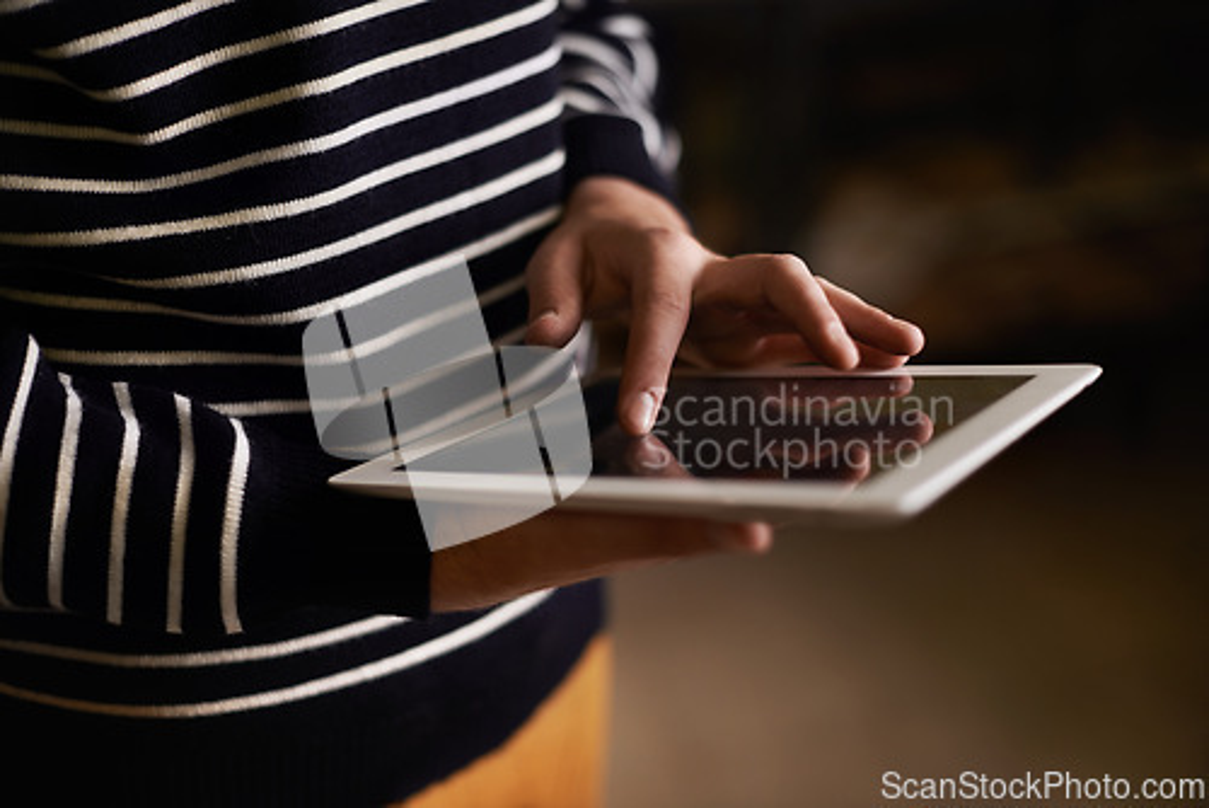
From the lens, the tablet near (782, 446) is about 25 in away.
